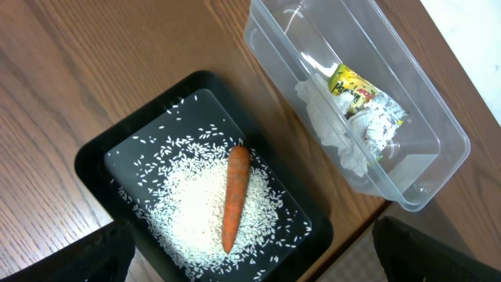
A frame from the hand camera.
Advance the TCP 50cm along its approach direction: would it remain short of the carrot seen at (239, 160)? Reply YES or NO. NO
Distance the end effector must still advance to draw even with the shallow black rectangular tray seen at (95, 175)? [cm] 17.1cm
distance left right from fingers to the carrot? [cm] Left by 1.5cm
Is the shallow black rectangular tray leftward or rightward of the gripper? Left
